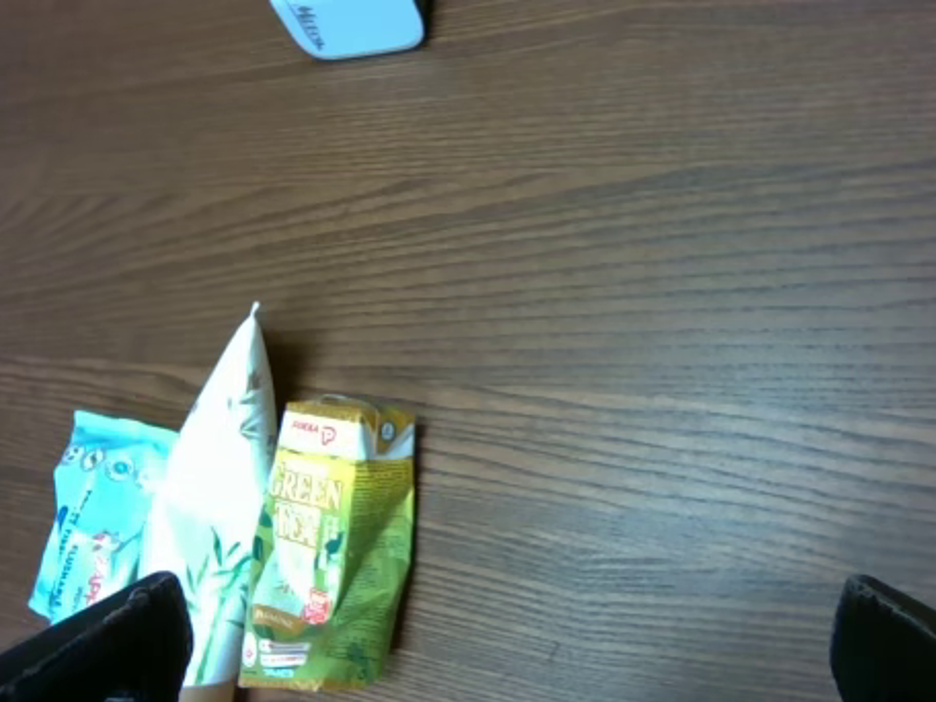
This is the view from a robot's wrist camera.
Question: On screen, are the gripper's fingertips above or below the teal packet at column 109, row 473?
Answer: below

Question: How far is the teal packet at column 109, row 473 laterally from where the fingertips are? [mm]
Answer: left by 220

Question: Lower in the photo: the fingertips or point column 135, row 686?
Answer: point column 135, row 686

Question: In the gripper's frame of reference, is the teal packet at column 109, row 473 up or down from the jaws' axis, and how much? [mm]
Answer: down by 133

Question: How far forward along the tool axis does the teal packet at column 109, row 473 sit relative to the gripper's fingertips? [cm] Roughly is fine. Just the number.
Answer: 23

